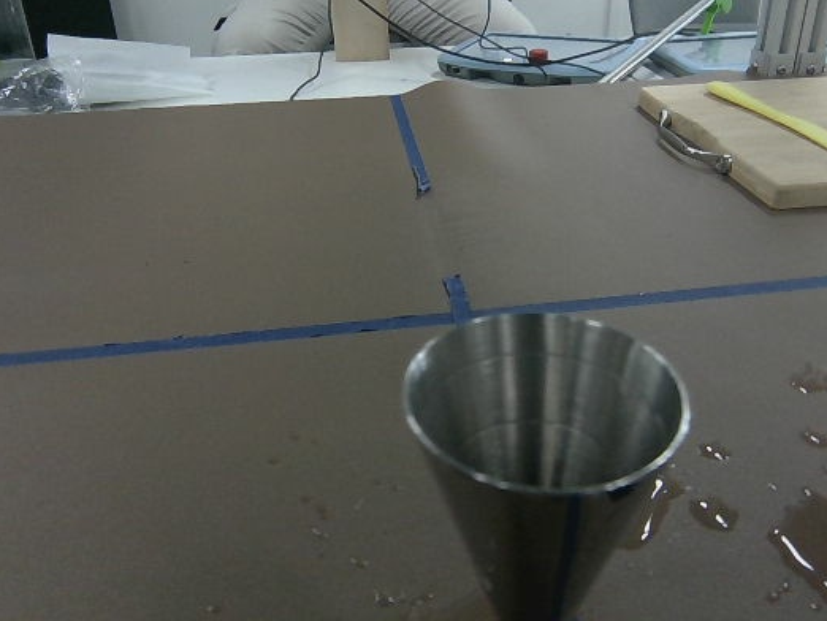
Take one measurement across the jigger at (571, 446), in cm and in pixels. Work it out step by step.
True size ≈ 4.4 cm
Endpoints: (447, 503), (684, 396)
Apparent size = √((684 − 447)² + (503 − 396)²) = 260 px
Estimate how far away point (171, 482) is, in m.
0.265
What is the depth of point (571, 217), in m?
0.457
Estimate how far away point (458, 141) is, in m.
0.586
